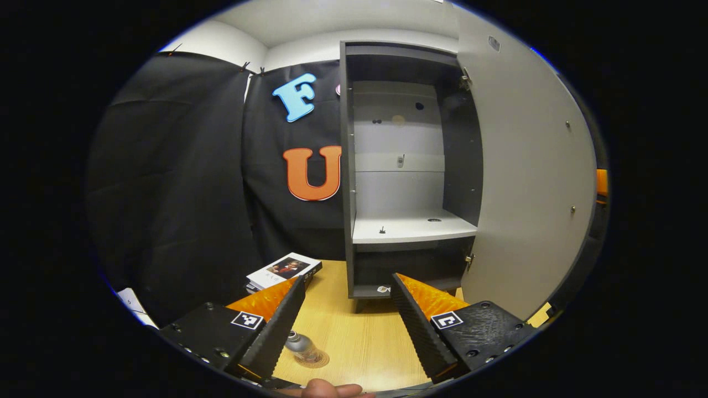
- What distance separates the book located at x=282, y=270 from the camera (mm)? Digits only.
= 576
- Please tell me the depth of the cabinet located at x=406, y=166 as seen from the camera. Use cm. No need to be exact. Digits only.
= 63
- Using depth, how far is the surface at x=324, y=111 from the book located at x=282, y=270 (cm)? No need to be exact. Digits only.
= 87
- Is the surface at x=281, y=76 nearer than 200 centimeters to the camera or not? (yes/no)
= yes
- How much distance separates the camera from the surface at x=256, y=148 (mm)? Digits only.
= 839
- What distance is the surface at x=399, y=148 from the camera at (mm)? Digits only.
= 621
